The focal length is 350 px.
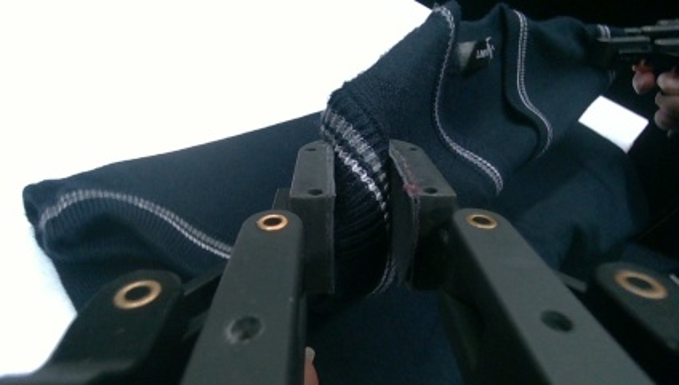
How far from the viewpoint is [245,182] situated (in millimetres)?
223

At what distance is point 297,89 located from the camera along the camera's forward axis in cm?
33.3

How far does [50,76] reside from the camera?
0.26m

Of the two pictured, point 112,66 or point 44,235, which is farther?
point 112,66

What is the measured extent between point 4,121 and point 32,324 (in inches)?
5.94

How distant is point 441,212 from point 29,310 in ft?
0.58

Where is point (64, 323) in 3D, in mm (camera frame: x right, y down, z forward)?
(-119, 57, 150)

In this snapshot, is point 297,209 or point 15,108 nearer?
point 297,209

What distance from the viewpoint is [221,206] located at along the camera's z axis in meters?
0.21

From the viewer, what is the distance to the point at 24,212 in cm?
17.6

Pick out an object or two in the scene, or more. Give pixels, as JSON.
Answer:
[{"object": "sweater", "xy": [481, 151]}]

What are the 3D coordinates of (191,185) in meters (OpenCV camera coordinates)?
(-0.089, -0.005, 0.208)

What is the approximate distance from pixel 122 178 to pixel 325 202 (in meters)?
0.16

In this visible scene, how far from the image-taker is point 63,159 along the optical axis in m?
0.21

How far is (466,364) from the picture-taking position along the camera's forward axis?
6.9cm

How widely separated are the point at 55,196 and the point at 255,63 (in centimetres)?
22.8

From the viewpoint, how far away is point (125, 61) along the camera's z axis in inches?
11.74

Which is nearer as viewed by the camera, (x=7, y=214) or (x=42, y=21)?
(x=7, y=214)
